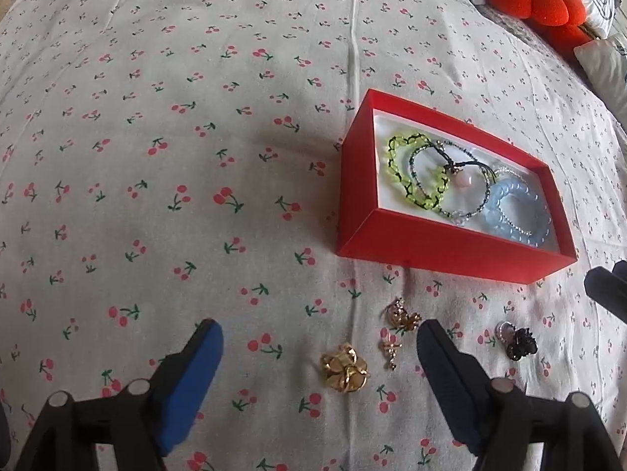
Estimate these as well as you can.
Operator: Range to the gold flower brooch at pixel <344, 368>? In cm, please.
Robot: 15.6 cm
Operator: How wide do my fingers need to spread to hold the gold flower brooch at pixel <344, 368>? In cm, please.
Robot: 2.4 cm
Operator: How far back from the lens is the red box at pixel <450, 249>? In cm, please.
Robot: 16.4 cm
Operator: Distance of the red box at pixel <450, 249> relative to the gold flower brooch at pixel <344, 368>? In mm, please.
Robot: 90 mm
